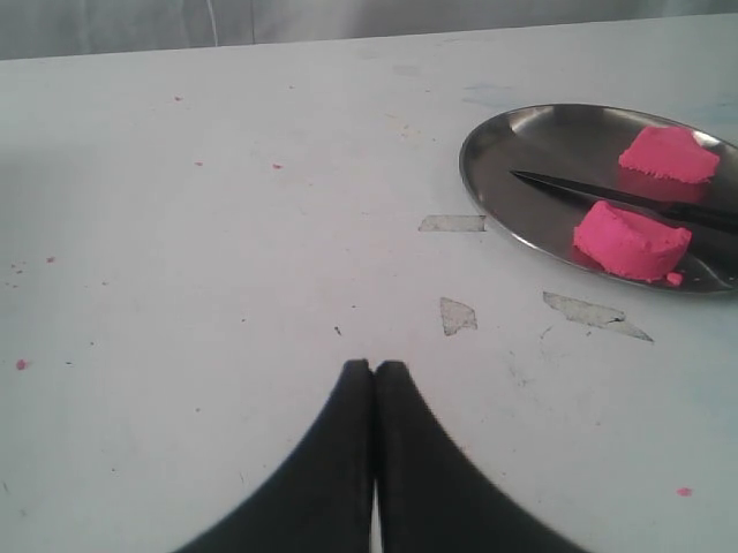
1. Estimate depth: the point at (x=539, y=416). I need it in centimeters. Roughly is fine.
29 centimeters.
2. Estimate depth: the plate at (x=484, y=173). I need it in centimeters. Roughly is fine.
47 centimeters.
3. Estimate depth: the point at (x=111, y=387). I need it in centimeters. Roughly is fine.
29 centimeters.
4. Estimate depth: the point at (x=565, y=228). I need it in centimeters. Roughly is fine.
42 centimeters.
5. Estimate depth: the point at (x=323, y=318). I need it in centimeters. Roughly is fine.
34 centimeters.
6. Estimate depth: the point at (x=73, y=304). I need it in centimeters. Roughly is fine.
34 centimeters.
